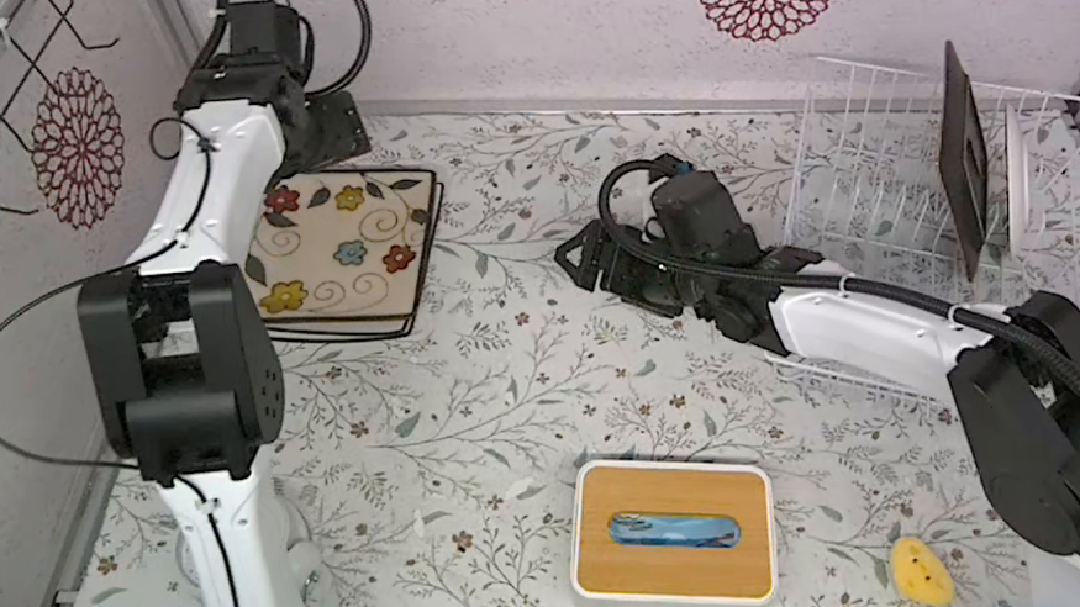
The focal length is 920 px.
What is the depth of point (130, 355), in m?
0.54
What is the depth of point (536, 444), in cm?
93.3
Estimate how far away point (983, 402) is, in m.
0.52
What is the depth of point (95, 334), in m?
0.54
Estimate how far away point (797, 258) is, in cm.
72.5
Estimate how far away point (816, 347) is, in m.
0.68
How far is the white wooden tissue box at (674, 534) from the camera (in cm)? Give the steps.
Real size ≈ 18.5 cm
Edge pixels: (570, 534), (778, 534)
Apparent size = 778 − 570 = 208 px
Distance = focal length × real size ÷ apparent size = 920 × 18.5 ÷ 208 = 81.8 cm
